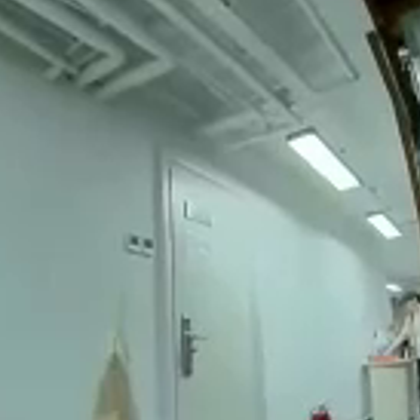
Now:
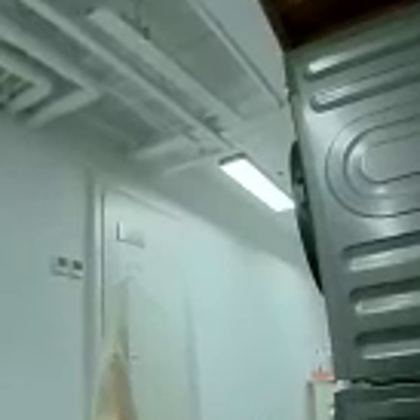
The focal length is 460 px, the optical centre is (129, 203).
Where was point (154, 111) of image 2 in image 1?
[225, 83]
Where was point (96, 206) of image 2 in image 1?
[164, 183]
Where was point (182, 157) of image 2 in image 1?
[247, 133]
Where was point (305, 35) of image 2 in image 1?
[395, 1]
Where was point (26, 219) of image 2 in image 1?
[97, 194]
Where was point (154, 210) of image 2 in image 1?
[220, 187]
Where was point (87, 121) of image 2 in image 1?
[154, 93]
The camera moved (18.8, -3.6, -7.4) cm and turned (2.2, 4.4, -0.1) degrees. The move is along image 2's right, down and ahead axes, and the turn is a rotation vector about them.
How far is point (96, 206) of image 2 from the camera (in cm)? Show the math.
Same point in image 1: (164, 183)
Lens distortion: small
Without the rotation = (164, 183) rotated by (-2.2, -4.4, 0.1) degrees = (129, 201)
Parallax in x = 129 − 96 = 33 px
Pixels from centre = 129 − 129 = 0 px
Depth = (focal length × move right − pixels from centre × move ahead) ÷ parallax = (460 × 18.8 − 0 × (-7.4)) ÷ 33 = (8648 − 0) ÷ 33 = 8648 ÷ 33 = 262.1 cm
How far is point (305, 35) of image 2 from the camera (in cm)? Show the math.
Same point in image 1: (395, 1)
Lens distortion: too large to triangulate
Depth ≈ 182.0 cm
